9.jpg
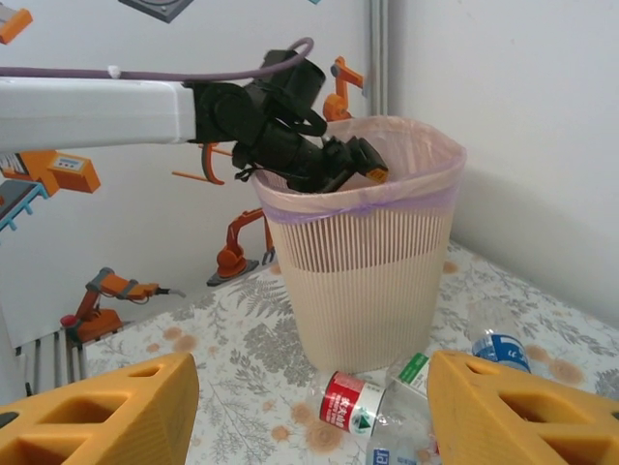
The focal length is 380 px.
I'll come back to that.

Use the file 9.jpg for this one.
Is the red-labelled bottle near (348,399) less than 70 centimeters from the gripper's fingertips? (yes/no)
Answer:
yes
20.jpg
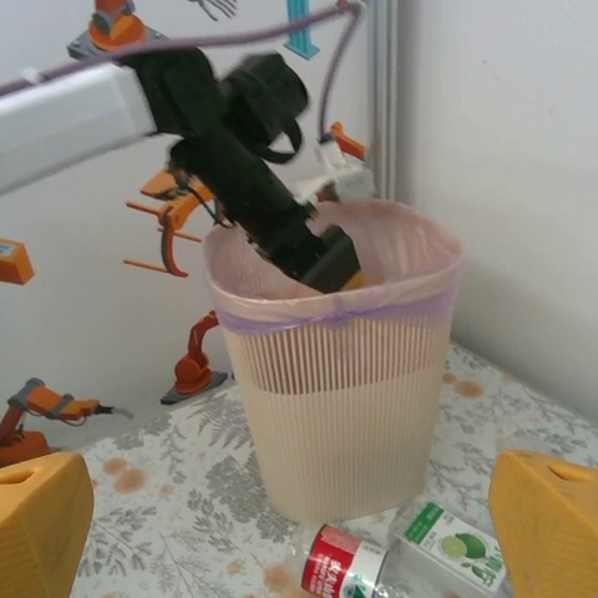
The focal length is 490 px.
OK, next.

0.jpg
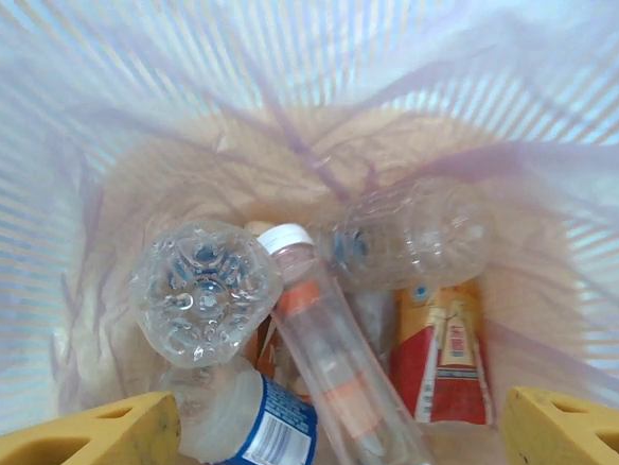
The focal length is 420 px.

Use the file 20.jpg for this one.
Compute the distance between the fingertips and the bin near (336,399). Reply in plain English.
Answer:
The gap is 37.6 centimeters.
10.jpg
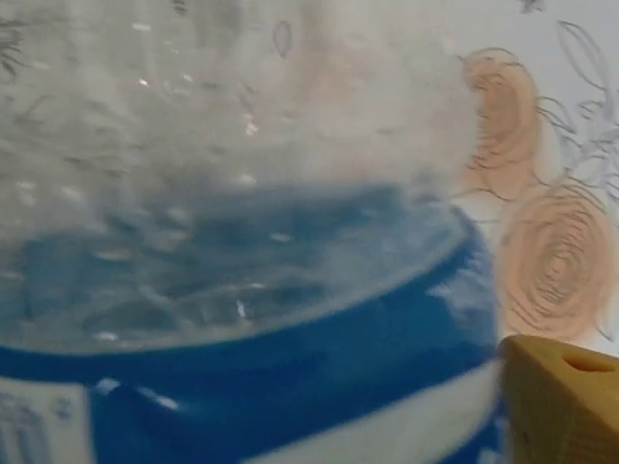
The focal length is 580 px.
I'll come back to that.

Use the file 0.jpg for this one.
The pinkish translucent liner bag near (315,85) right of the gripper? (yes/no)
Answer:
no
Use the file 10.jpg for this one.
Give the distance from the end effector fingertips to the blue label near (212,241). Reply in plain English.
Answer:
Around 2.2 centimeters, I'd say.
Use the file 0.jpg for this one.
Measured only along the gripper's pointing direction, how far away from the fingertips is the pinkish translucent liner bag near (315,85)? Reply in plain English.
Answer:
Close to 13.5 centimeters.
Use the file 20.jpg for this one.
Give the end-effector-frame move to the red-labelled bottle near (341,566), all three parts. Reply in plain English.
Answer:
Looks like 4.8 centimeters right, 34.0 centimeters down and 21.9 centimeters forward.
